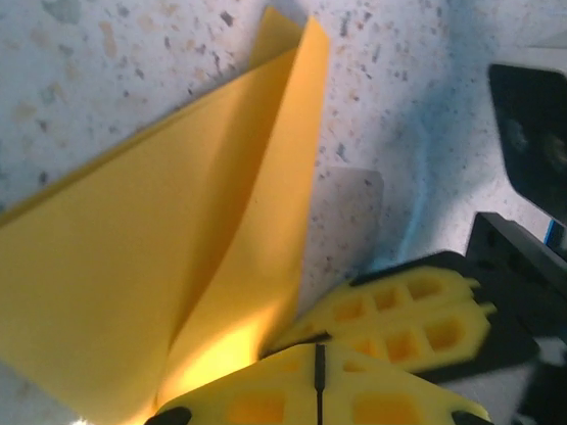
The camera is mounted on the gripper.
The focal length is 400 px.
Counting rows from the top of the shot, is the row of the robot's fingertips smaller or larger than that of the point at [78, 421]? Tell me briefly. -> The row number is smaller for the robot's fingertips.
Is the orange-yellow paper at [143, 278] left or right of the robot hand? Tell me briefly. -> Measured against the claw, the orange-yellow paper at [143, 278] lies left.
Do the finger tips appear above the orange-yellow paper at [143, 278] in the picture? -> No.
